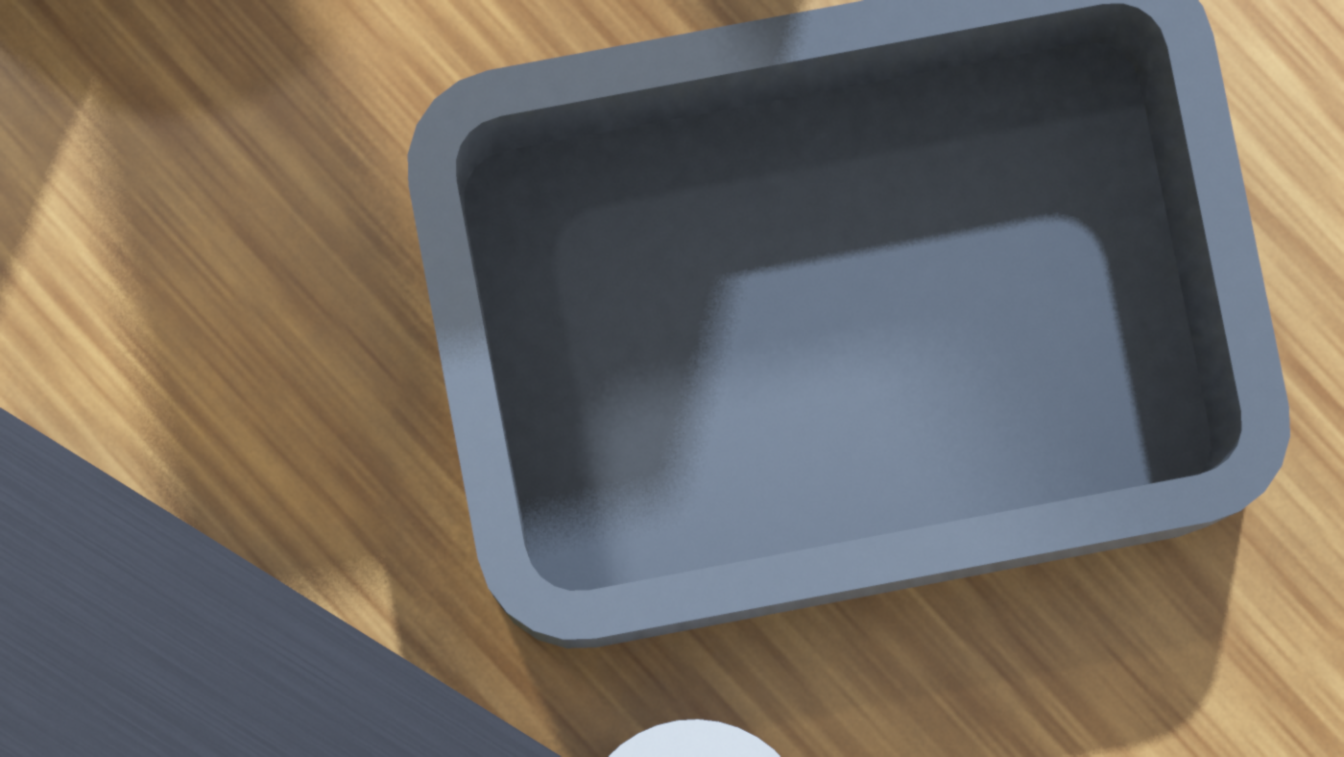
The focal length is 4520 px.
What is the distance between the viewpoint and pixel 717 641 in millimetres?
690

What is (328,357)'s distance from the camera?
2.276 ft

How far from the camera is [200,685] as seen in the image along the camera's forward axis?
405 millimetres

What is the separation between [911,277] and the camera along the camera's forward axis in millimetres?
693

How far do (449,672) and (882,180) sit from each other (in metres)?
0.100

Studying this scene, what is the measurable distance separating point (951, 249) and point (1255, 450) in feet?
0.209

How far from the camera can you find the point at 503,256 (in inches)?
27.26

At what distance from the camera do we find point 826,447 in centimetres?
69.0

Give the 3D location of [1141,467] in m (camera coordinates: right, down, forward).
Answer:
(0.072, 0.014, 0.691)

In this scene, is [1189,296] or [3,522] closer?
[3,522]

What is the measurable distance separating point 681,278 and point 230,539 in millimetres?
80

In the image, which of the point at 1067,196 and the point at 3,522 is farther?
the point at 1067,196

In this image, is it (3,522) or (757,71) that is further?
(757,71)

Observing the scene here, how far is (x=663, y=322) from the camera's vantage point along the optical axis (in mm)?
692

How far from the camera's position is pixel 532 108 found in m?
0.659

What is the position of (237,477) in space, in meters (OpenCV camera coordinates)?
(-0.066, 0.015, 0.692)

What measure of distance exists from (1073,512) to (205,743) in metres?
0.269
